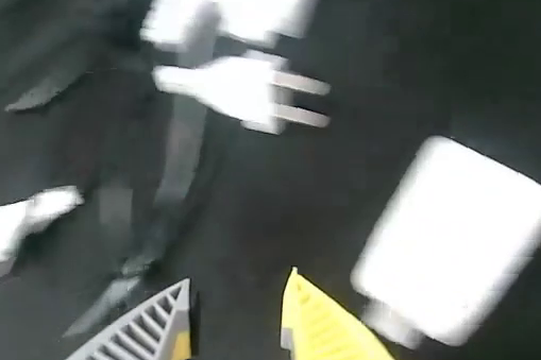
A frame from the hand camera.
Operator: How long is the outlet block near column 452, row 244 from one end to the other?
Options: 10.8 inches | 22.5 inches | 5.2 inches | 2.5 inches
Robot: 2.5 inches
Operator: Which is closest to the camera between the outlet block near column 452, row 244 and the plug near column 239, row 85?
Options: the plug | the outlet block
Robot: the outlet block
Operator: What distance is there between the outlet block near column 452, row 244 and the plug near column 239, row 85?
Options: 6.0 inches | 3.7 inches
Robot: 3.7 inches
